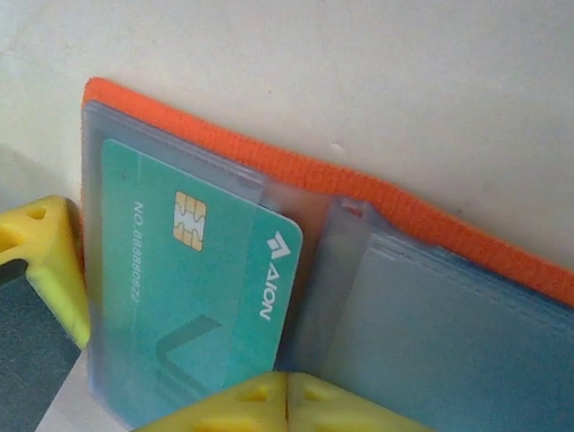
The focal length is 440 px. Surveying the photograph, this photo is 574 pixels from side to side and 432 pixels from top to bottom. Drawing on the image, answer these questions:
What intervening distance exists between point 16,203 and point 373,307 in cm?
12.4

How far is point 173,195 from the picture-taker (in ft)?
0.311

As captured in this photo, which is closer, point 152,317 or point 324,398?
point 324,398

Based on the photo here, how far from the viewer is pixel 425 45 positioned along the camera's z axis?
68 mm

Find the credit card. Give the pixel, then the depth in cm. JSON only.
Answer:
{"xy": [192, 293], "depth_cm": 10.0}

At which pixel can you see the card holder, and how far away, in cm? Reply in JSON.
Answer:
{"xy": [293, 169], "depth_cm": 8.1}

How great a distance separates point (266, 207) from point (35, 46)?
0.081 metres

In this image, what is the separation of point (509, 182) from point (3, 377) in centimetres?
11.0

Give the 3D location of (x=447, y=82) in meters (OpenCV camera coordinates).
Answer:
(0.024, -0.020, 0.068)

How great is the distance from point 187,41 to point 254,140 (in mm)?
25

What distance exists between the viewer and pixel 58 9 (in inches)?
4.20

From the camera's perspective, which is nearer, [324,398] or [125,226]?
[324,398]

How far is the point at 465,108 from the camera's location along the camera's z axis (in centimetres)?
6.8

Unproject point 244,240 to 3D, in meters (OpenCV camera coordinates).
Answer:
(-0.009, 0.005, 0.088)

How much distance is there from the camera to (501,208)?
69mm

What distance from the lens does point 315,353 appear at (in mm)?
90

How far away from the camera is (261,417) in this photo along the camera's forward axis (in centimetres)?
7.0

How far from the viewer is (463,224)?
0.233 ft

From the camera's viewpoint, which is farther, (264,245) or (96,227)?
(96,227)
